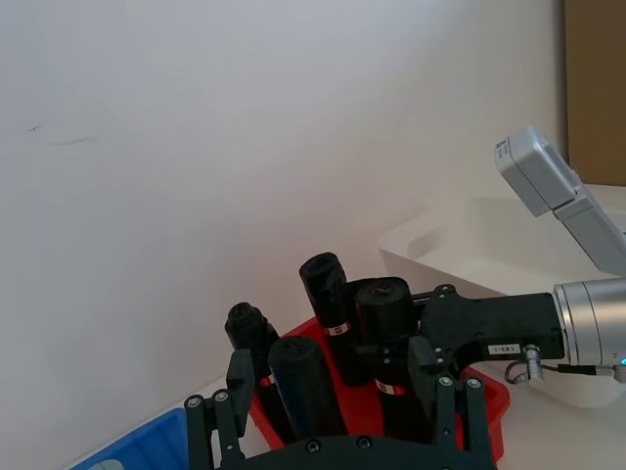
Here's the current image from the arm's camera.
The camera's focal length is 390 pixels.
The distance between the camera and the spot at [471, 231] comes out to 597 mm.
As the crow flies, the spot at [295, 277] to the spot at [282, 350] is 280 mm.
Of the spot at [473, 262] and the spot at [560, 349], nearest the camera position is the spot at [560, 349].
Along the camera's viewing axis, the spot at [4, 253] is 393 mm out.
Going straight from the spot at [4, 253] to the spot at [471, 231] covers 600 mm.
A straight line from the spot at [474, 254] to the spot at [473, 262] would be 14 mm long.
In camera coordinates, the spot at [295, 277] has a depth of 568 mm.
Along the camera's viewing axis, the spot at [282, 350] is 288 mm out.
